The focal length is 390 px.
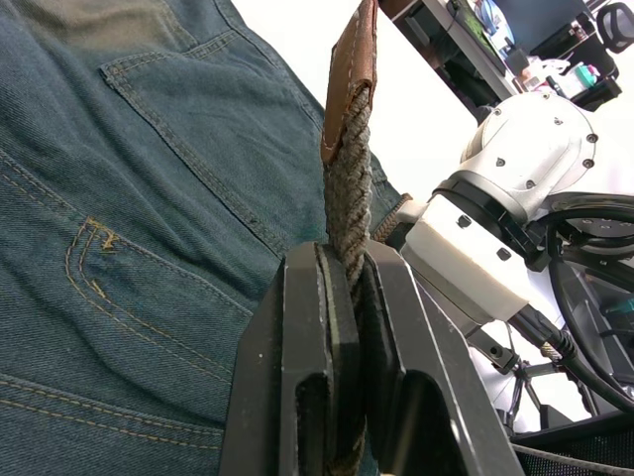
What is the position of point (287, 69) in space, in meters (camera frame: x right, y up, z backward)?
(-0.027, 0.159, -0.373)

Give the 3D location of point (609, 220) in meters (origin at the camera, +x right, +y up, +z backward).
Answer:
(0.157, 0.009, -0.206)

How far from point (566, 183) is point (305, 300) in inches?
7.42

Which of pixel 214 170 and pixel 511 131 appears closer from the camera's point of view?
pixel 511 131

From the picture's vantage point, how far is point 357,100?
0.269 feet

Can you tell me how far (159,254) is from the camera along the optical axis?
8.55 inches

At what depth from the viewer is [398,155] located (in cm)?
46.1

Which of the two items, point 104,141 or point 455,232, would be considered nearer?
point 455,232

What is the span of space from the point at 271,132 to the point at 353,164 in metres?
0.26

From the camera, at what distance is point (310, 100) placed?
14.84 inches

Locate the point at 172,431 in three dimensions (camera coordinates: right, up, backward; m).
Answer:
(-0.068, -0.093, -0.186)

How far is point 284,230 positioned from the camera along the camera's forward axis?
28.4cm

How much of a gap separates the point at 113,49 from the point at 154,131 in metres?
0.07

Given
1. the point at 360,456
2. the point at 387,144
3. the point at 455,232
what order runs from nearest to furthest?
the point at 360,456 < the point at 455,232 < the point at 387,144

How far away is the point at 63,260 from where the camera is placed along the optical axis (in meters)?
0.19

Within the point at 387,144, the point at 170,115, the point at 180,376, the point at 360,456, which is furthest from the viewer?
the point at 387,144

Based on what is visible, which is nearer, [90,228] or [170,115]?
[90,228]

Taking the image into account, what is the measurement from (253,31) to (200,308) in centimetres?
27.7

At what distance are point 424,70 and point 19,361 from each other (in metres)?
0.66

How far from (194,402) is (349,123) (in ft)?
0.55

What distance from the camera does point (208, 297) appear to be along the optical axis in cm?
22.3

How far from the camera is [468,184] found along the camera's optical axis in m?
0.20

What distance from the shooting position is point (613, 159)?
198 millimetres
